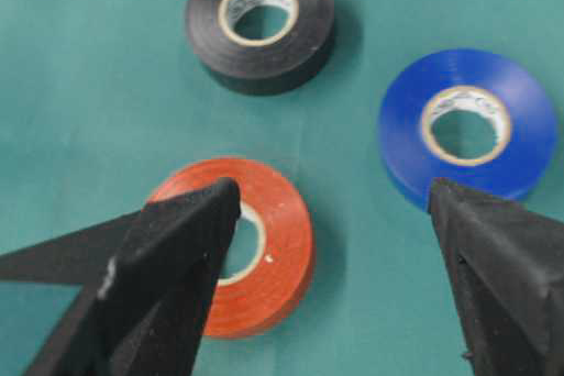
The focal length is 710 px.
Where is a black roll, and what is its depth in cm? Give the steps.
Pixel: (272, 65)
Endpoints: (186, 22), (332, 22)
Size in pixels = 332 − 186 = 146 px
Actual size ≈ 6.8 cm
Distance = focal length × actual size / size in pixels = 710 × 6.8 / 146 = 33.1 cm
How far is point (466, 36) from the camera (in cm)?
33.9
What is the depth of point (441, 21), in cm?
34.3
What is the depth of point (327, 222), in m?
0.31
